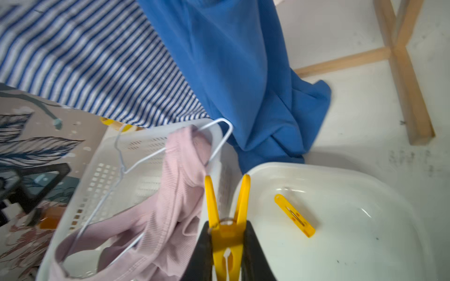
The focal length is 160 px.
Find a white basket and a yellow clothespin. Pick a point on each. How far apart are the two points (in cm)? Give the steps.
White basket: at (138, 143), depth ~ 32.2 cm
Yellow clothespin: at (227, 234), depth ~ 7.8 cm
Offset in the image plane ~ 18.2 cm
Depth offset = 32.2 - 7.8 = 24.4 cm
Total distance = sqrt(offset in the image plane**2 + depth offset**2) = sqrt(18.2**2 + 24.4**2) = 30.4 cm
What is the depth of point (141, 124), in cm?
28.4
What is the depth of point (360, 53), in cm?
24.9
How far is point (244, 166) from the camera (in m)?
0.260
